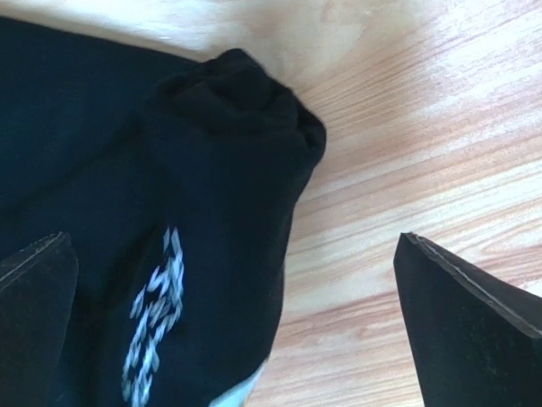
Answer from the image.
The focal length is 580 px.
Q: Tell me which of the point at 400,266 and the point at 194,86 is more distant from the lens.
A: The point at 194,86
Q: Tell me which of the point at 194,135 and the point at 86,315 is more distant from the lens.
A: The point at 86,315
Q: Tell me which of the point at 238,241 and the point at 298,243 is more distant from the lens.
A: The point at 298,243
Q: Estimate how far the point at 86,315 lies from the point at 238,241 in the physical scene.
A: 93 millimetres
